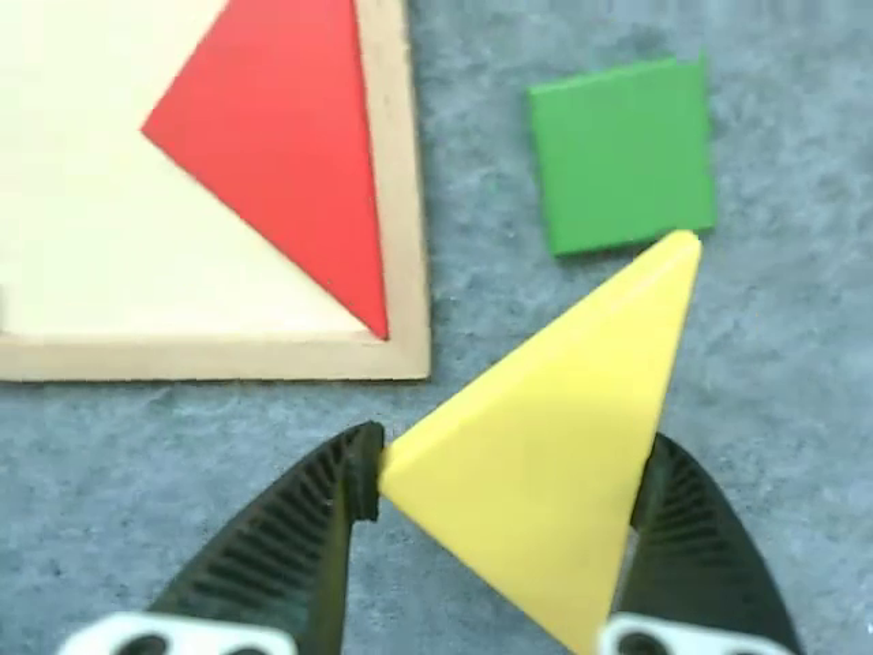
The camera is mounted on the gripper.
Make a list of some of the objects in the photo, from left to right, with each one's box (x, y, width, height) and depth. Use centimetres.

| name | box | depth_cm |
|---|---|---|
| wooden puzzle tray | [0, 0, 430, 381] | 14.1 |
| red triangle block | [143, 0, 246, 338] | 12.7 |
| green square block | [531, 59, 185, 196] | 12.4 |

